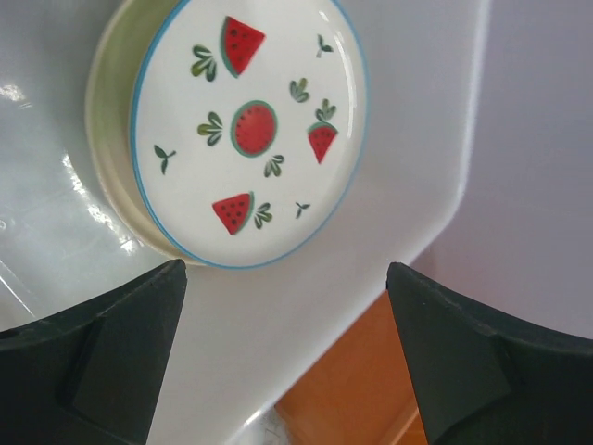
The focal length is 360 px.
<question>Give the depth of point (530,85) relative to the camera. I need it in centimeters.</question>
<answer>About 29.2 cm from the camera.</answer>
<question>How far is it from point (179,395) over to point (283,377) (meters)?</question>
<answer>About 0.073 m.</answer>
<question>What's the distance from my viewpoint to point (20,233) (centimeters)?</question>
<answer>Somewhere near 21.9 cm.</answer>
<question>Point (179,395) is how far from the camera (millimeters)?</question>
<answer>Roughly 249 mm.</answer>
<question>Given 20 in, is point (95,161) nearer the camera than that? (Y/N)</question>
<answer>Y</answer>
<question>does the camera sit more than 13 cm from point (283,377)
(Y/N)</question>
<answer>Y</answer>
